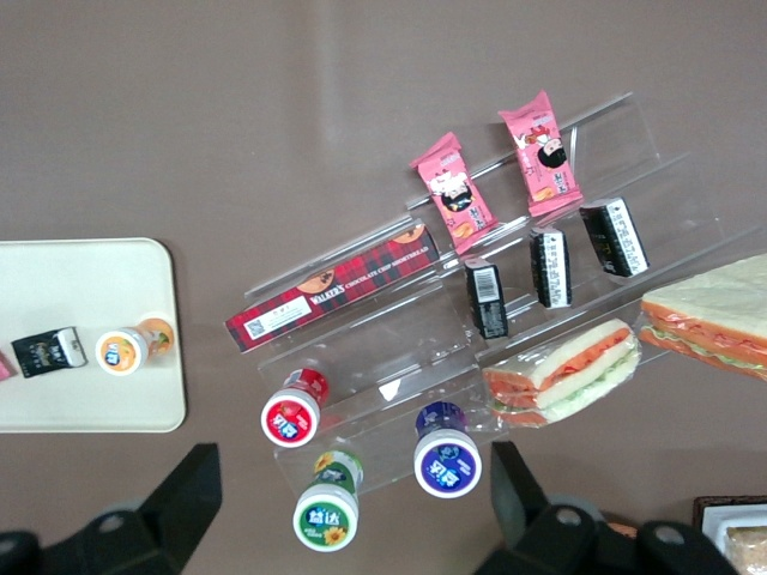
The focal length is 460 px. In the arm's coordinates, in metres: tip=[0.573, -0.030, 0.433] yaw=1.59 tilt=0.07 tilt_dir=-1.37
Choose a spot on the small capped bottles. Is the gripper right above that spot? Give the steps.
Small capped bottles: pixel (354, 479)
Going straight down, the gripper lands at: (406, 282)
Gap right in the image ≈ -0.047 m
Gap up in the image ≈ -0.166 m
Image right, in the arm's axes = (cos(yaw), sin(yaw)) = (cos(1.59), sin(1.59)) = (-0.019, 1.000)
Image up, in the arm's axes = (-sin(yaw), cos(yaw)) = (-1.000, -0.019)
Move = gap right × image right + gap up × image up = -0.047 × (-0.019, 1.000) + (-0.166) × (-1.000, -0.019) = (0.167, -0.044) m
Goal = tip + move = (0.573, -0.030) + (0.167, -0.044) = (0.740, -0.074) m
Length of the move = √(0.167² + (-0.044)²) = 0.173 m
Lined up (within 0.02 m)? 0.173 ≥ 0.02, so no
